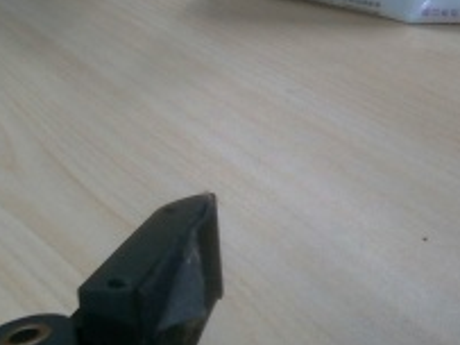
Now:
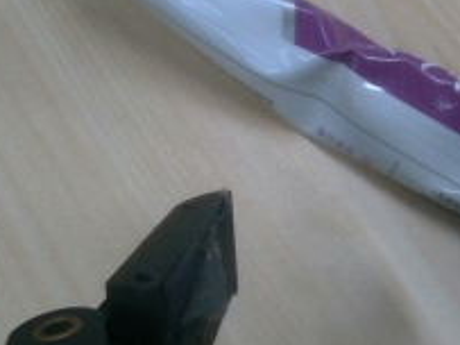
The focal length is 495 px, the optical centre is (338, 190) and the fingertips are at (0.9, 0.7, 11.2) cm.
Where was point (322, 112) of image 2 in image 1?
out of view
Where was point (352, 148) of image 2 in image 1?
[456, 10]
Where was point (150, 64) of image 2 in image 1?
[274, 27]
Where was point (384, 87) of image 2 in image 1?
out of view
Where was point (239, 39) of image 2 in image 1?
out of view
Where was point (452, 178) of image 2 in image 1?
out of view
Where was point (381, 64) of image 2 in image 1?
out of view
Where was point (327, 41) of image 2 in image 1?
out of view
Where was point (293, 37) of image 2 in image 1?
out of view
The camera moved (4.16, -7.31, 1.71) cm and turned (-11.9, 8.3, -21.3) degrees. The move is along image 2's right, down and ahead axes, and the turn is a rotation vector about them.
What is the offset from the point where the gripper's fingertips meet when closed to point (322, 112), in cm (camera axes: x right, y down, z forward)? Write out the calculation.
In image 1: out of view, so can't triangulate
Depth ≈ 15.0 cm
Right of the camera = (x - centre x) × depth / focal length = (322 - 338) × 15.0 / 495 = -0.5 cm
Down from the camera = (y - centre y) × depth / focal length = (112 - 190) × 15.0 / 495 = -2.4 cm
From the fingertips = (right, down, depth) - fingertips = (-0.5, -2.4, 15.0) - (0.9, 0.7, 11.2) = (-1.4, -3.1, 3.8) cm
Between the fingers? no
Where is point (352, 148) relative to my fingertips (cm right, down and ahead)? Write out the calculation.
In image 1: (456, 10)
Lens distortion: small
Corrected for the turn = (456, 10) rotated by (11.9, -8.3, 21.3) degrees = (471, -59)
Shift in y = -59 - 148 = -207 px
Pixels from centre = -59 - 190 = -249 px
Depth = (focal length × move down - pixels from centre × move ahead) / shift = (495 × (-7.31) - (-249) × 1.71) / (-207) = (-3618.45 - (-425.79)) / (-207) = -3192.66 / (-207) = 15.4 cm
Right of the camera = (x - centre x) × depth / focal length = (352 - 338) × 15.4 / 495 = 0.4 cm
Down from the camera = (y - centre y) × depth / focal length = (148 - 190) × 15.4 / 495 = -1.3 cm
From the fingertips = (right, down, depth) - fingertips = (0.4, -1.3, 15.4) - (0.9, 0.7, 11.2) = (-0.5, -2.0, 4.2) cm
Between the fingers? no
